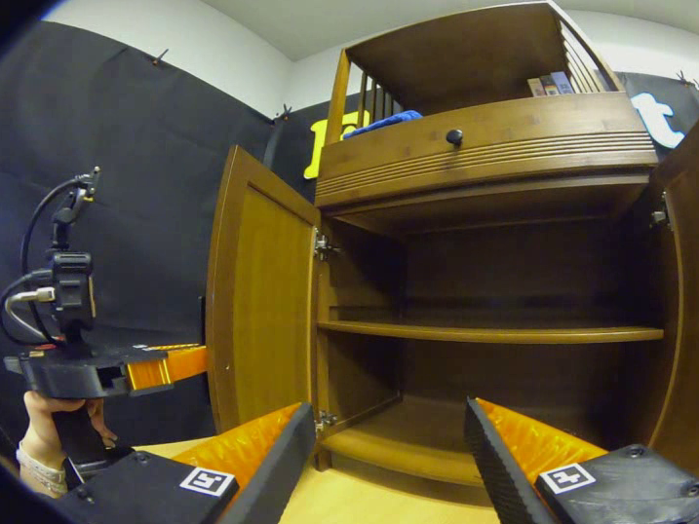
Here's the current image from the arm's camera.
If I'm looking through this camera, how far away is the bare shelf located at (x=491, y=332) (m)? 0.374 m
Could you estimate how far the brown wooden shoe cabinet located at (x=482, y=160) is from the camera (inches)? 15.3 in
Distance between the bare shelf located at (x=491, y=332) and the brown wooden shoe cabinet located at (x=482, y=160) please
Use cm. 27.3 cm
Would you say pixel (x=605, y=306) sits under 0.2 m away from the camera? no
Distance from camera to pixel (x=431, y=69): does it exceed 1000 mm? no
